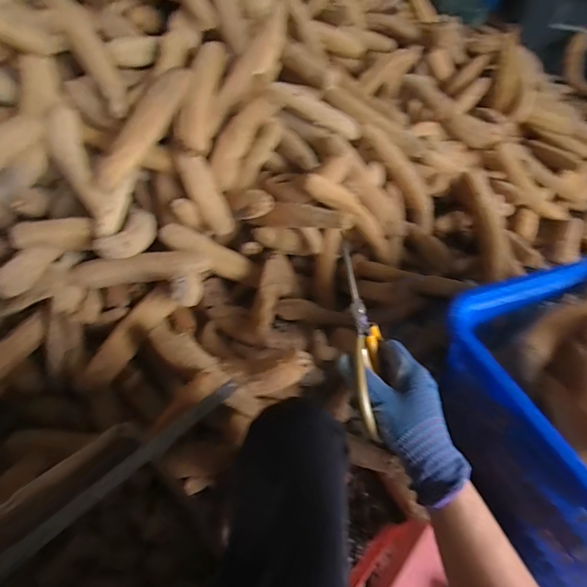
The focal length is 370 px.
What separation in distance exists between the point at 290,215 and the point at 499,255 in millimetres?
705

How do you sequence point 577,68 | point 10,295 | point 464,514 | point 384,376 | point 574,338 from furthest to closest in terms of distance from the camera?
1. point 577,68
2. point 10,295
3. point 574,338
4. point 384,376
5. point 464,514

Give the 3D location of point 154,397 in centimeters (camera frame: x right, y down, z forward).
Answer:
(-36.9, 27.7, 97.3)

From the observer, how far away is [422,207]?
4.144 feet

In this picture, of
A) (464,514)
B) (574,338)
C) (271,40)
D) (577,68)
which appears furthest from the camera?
(577,68)

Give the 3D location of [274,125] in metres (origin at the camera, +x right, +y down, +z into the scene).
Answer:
(-0.056, -0.493, 1.080)

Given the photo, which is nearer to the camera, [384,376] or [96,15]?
[384,376]

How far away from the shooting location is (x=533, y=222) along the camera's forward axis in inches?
55.82

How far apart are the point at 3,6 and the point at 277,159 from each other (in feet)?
2.457

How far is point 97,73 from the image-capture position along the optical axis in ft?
3.109

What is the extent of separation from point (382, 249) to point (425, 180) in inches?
14.99

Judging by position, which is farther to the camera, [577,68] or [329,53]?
[577,68]

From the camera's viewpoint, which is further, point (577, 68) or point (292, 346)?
point (577, 68)

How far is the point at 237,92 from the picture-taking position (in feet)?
3.553

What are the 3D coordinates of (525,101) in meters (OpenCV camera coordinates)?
(0.938, -0.775, 1.484)

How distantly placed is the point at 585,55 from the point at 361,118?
175.8 centimetres

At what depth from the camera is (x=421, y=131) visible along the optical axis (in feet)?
4.347

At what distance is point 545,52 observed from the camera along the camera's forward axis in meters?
2.073

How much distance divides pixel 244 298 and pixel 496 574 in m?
0.917

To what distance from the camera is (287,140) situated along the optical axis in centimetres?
112.8

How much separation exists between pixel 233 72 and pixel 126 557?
119.7cm

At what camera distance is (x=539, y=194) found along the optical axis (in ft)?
4.786

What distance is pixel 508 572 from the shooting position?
0.261 meters
